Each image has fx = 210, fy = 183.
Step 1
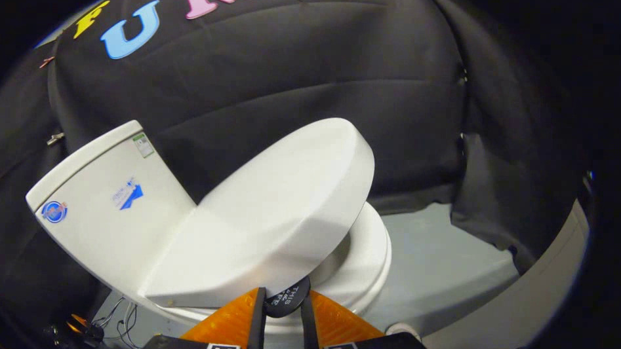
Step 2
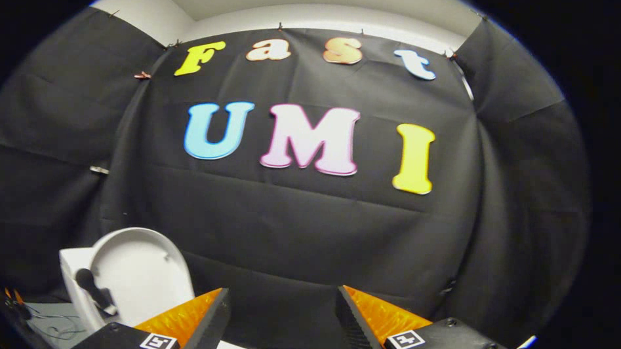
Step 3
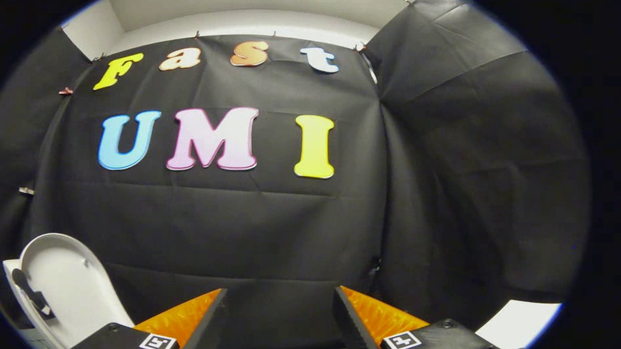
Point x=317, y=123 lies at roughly 79.0 cm from the camera.
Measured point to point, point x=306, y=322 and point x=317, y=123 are 84.6 cm apart.
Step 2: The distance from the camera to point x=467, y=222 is 60.6 cm.
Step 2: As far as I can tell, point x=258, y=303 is 60.4 cm from the camera.
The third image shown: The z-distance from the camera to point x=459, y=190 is 53.9 cm.
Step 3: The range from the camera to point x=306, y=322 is 59.6 cm.
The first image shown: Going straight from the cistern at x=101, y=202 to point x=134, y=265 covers 14.1 cm.
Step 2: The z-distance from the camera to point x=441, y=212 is 62.5 cm.
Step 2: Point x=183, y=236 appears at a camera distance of 67.7 cm.
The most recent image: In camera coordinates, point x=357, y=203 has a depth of 74.9 cm.
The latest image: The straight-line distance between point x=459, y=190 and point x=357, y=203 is 36.4 cm.
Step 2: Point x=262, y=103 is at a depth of 79.5 cm.
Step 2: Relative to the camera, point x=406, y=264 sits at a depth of 60.1 cm.
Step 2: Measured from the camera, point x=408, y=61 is 76.3 cm away.
